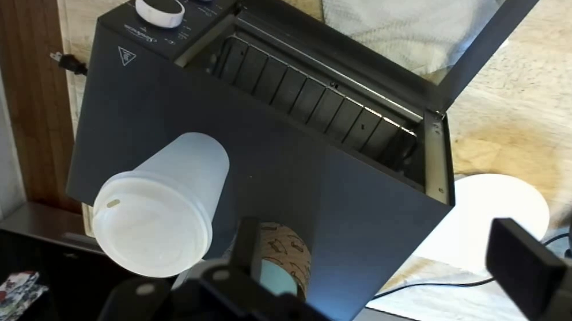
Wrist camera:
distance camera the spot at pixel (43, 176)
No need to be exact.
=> 190 cm.
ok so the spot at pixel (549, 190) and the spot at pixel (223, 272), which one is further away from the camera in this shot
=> The spot at pixel (549, 190).
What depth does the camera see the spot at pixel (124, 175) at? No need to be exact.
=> 30 cm.
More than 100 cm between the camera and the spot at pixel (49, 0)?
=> Yep.
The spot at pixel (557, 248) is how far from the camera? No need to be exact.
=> 61 cm.
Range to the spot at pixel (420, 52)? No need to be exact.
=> 51 cm.
